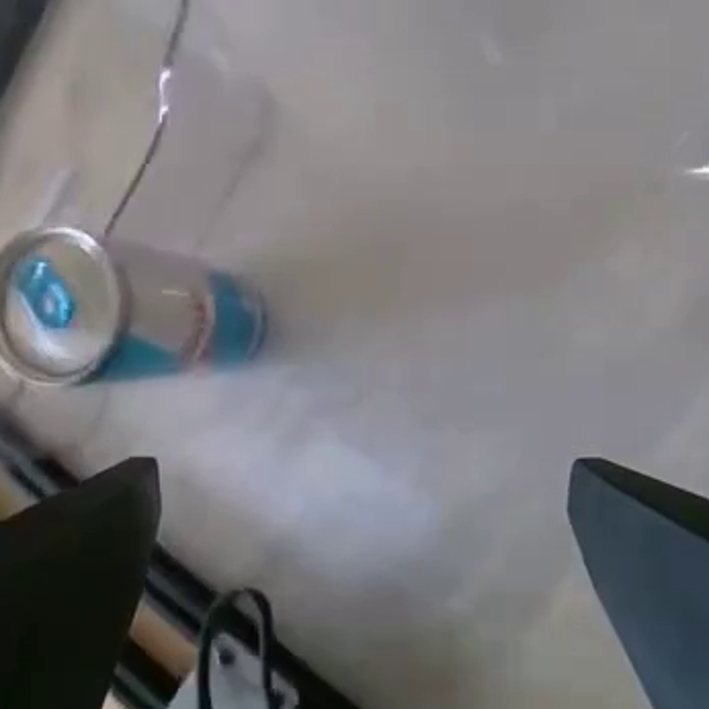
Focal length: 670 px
[request] In the gripper's own frame, what is the left/right and up/down move toward the slim blue-and-silver can @ <115, 318> (metres)? Leave out the unit. Positive means left and down.
[reply] [+0.073, -0.001]
[request] Depth of the slim blue-and-silver can @ <115, 318> from the viewer (metres)? Leave out the unit.
[reply] 0.208
